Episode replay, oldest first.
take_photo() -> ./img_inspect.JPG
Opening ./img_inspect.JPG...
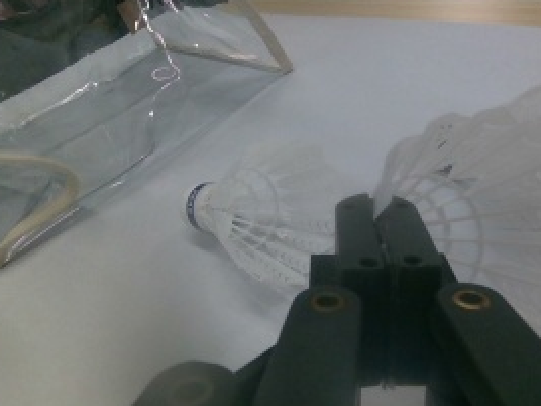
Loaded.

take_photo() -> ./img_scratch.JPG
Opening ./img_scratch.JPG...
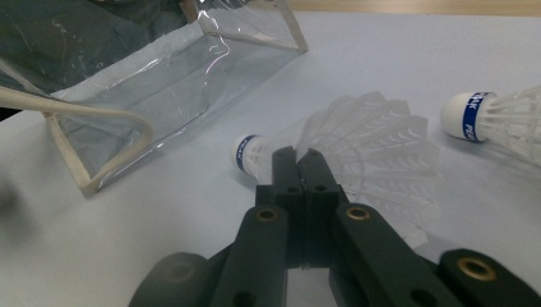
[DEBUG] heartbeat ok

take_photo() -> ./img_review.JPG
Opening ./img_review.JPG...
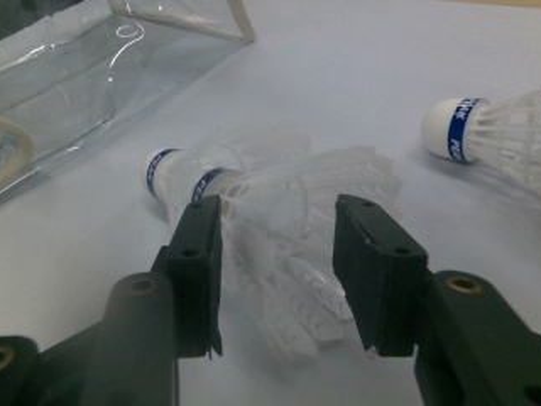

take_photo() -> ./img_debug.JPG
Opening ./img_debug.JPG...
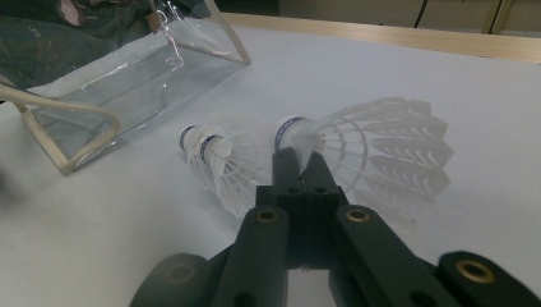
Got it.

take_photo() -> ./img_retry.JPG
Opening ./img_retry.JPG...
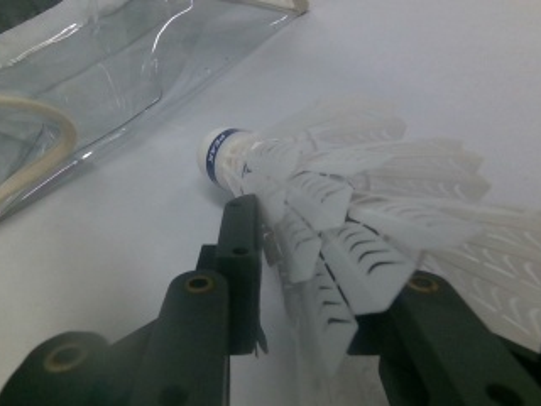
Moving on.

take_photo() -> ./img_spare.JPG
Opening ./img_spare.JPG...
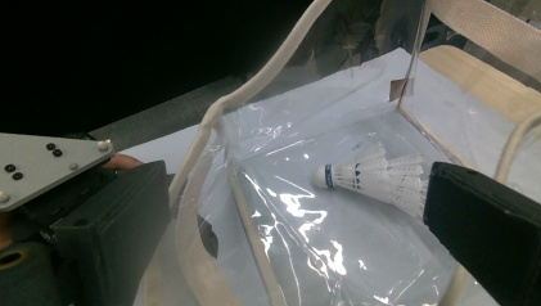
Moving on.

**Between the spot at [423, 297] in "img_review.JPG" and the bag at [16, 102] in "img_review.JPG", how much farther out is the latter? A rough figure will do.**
21 cm

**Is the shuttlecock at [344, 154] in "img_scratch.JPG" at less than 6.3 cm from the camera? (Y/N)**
N

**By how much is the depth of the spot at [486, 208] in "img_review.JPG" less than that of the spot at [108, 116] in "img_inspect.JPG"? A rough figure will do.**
24 cm

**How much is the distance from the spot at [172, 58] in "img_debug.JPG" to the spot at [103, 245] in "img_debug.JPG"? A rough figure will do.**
32 cm

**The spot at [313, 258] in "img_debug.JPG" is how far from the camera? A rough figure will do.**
8 cm

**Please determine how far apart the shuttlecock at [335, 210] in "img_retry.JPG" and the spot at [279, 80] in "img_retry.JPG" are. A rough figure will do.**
14 cm

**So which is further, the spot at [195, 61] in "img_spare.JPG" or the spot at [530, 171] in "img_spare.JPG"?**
the spot at [195, 61] in "img_spare.JPG"

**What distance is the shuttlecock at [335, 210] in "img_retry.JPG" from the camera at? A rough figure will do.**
9 cm

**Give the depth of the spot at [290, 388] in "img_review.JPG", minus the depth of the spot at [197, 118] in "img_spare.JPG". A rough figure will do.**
-128 cm

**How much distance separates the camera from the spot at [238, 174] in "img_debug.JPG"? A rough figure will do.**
17 cm

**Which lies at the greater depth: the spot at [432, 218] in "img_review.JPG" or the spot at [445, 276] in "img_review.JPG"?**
the spot at [432, 218] in "img_review.JPG"

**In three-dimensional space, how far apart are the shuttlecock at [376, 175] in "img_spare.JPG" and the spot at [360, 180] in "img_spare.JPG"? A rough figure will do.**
2 cm

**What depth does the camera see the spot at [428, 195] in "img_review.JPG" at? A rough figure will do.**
16 cm

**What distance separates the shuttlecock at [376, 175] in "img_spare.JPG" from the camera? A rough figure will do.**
28 cm

